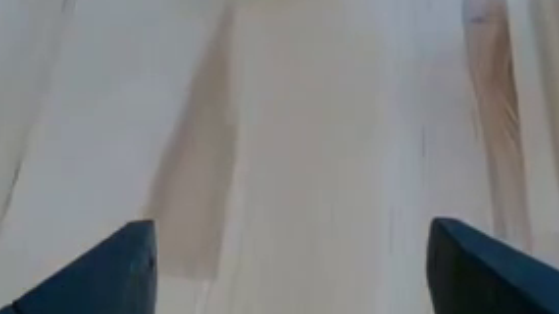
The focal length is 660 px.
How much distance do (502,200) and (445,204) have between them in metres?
0.017

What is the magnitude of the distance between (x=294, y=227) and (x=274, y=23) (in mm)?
87

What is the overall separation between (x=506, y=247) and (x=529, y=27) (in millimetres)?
163

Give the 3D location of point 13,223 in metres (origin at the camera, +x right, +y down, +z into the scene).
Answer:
(-0.094, 0.023, 0.229)

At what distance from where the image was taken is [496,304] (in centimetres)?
8.5

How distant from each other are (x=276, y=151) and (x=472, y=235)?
13.2 cm

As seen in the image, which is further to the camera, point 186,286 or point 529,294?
point 186,286

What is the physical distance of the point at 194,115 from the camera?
0.792 ft

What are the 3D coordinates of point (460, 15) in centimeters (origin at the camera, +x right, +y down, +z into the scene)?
(6.6, -5.2, 24.5)

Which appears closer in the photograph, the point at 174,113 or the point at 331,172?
the point at 331,172

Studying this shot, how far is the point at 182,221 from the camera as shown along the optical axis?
0.721 ft

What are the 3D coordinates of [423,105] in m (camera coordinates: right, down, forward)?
(0.049, -0.018, 0.228)

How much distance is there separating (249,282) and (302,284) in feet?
0.054

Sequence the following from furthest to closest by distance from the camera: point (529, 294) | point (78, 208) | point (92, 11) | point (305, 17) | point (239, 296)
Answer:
point (92, 11) → point (305, 17) → point (78, 208) → point (239, 296) → point (529, 294)

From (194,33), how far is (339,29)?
5.7 centimetres

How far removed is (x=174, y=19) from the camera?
267 millimetres

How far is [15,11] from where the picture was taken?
0.286 meters

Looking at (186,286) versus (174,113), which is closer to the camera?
(186,286)

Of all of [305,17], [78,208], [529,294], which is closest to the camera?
[529,294]

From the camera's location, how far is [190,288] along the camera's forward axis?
207 mm

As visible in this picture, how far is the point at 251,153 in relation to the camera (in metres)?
0.229

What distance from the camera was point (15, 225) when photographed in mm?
229

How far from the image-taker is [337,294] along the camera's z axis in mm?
199
